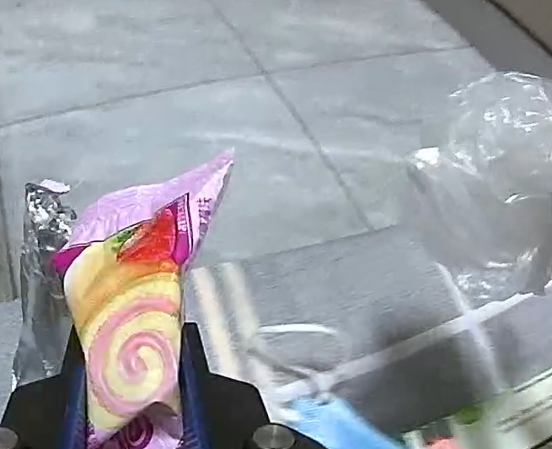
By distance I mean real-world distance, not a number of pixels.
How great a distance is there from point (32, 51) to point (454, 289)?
0.725 metres

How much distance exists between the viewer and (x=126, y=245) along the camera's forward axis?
4.42 inches

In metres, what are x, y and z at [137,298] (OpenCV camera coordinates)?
(-0.028, 0.015, 0.102)

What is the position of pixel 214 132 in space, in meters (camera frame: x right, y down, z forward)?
(-0.076, -0.116, 0.651)

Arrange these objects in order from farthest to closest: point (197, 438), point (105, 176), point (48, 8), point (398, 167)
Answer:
point (48, 8) > point (398, 167) > point (105, 176) > point (197, 438)

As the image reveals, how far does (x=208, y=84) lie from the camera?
0.712 m

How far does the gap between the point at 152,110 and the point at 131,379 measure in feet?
2.005

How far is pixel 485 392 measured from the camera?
23.5cm

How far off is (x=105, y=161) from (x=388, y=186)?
13.72 inches

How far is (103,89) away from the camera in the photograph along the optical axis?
0.678 m

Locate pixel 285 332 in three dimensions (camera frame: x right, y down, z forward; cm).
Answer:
(0.5, 5.0, 24.0)

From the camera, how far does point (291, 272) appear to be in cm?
26.0

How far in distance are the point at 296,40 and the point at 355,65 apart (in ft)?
0.345

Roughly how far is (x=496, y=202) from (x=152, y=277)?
0.354ft

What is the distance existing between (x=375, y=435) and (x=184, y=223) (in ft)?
0.436

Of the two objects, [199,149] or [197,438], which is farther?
[199,149]

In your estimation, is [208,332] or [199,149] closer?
[208,332]

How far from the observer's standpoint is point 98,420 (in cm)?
9.3

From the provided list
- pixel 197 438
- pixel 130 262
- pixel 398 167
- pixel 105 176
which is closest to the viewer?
pixel 197 438

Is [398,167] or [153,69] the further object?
[153,69]

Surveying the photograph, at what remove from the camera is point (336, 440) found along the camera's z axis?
7.22 inches

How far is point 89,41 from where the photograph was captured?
75.1cm

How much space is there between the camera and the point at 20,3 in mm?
812
